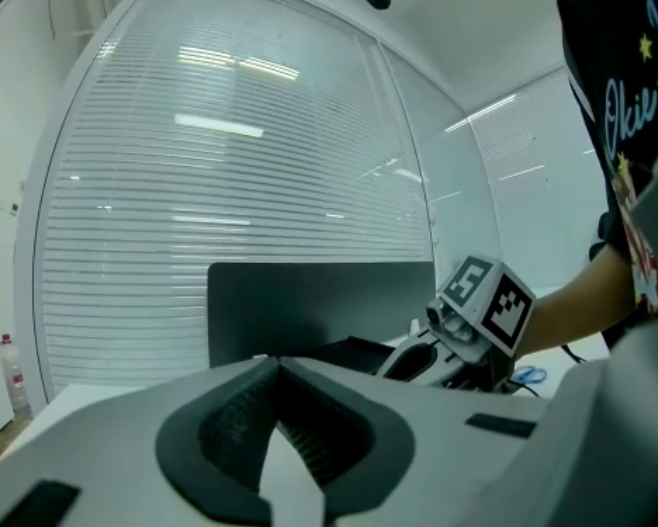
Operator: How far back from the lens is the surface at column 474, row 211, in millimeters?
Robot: 1278
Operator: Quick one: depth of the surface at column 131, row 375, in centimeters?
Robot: 27.5
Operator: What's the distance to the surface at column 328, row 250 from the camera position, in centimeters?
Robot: 56.9
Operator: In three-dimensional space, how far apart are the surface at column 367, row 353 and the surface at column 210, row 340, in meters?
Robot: 0.307
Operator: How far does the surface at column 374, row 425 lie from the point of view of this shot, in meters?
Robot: 0.050
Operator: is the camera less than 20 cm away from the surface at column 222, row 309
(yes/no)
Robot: No.
